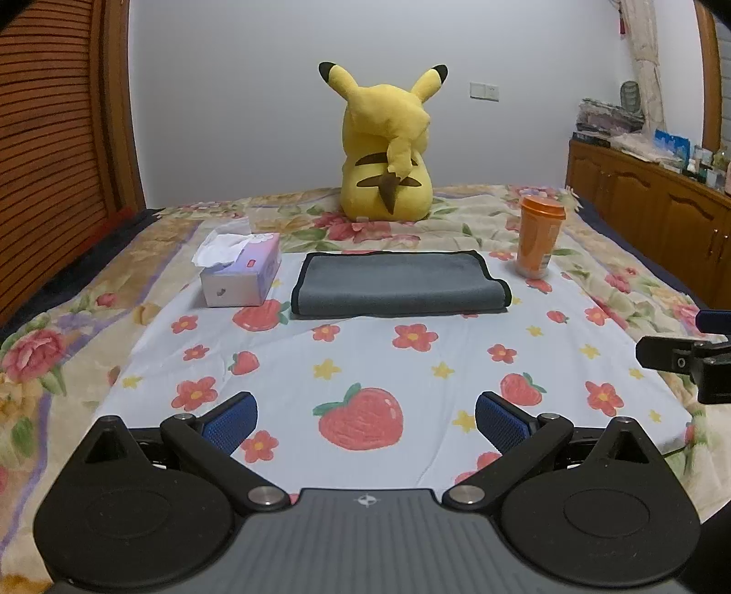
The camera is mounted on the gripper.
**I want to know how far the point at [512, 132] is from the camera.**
1.62 m

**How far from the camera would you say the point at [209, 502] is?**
0.05 m

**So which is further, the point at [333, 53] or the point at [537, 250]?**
the point at [333, 53]

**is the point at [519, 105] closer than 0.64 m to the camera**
no

